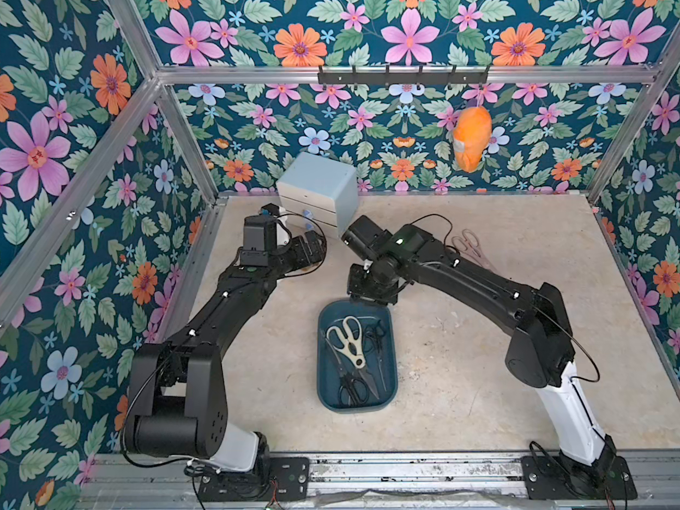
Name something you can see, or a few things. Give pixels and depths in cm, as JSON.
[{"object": "blue black handled scissors", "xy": [348, 391], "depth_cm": 84.6}, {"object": "black scissors near pink", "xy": [377, 330], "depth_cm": 93.4}, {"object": "orange hanging plush toy", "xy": [472, 138], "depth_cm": 98.8}]
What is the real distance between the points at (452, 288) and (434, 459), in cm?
41.2
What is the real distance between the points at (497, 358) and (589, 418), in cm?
28.9
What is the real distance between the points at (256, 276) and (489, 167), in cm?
81.0
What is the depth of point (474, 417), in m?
0.829
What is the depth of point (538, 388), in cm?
56.3
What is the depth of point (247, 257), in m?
0.703
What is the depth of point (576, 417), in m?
0.601
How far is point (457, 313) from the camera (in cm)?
97.8
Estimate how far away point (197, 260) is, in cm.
111.0
